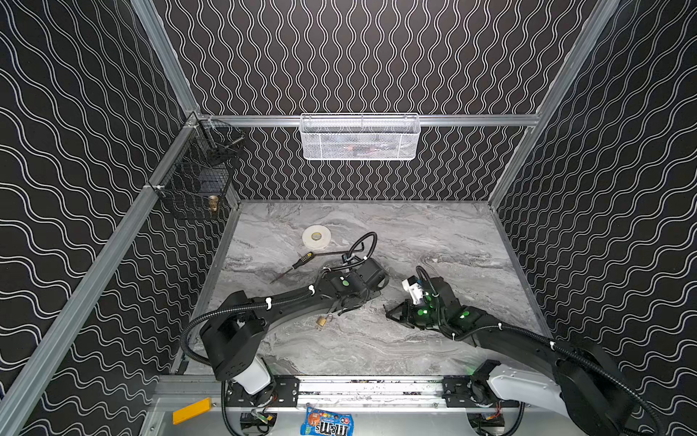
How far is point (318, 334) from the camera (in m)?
0.86
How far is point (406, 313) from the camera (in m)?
0.73
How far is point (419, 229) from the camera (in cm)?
113.5
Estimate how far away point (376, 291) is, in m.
0.75
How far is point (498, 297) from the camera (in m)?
0.95
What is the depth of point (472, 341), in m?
0.60
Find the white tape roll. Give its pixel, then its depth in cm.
(317, 237), 108.6 cm
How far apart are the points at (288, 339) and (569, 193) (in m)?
0.97
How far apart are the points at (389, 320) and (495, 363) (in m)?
0.32
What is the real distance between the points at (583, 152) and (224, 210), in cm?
129.1
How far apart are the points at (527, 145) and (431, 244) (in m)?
0.50
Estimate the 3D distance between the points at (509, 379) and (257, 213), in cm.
104.3
